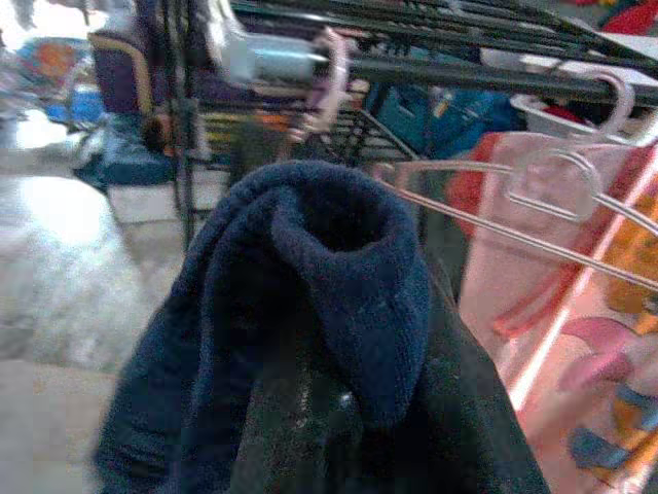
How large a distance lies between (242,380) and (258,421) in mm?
24

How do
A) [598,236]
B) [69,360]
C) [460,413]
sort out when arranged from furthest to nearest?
[69,360]
[598,236]
[460,413]

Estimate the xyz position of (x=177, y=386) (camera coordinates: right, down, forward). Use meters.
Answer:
(-0.034, 0.030, 0.091)

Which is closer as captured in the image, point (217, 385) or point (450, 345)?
point (450, 345)

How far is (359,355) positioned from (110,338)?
1.011 meters

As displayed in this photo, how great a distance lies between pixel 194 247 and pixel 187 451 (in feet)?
0.147

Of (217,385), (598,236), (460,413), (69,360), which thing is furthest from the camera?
(69,360)

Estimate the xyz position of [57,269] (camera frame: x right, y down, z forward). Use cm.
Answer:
(-68.1, 5.3, 102.6)

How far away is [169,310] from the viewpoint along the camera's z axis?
0.087m

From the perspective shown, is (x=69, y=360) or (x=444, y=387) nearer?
(x=444, y=387)

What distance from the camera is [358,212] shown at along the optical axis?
0.067 metres

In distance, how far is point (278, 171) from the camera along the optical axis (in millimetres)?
71

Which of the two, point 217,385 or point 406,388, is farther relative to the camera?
point 217,385

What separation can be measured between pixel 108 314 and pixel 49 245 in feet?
0.978

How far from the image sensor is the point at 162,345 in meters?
0.090

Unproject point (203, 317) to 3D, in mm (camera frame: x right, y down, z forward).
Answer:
(-25, 13, 80)

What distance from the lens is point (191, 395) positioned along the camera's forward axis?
8.7cm

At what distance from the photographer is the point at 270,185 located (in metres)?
0.071

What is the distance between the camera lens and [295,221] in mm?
66

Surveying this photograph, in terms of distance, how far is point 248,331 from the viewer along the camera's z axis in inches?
3.10

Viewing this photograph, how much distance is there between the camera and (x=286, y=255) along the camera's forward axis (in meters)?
0.062

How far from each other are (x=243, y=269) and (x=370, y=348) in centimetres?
2.9
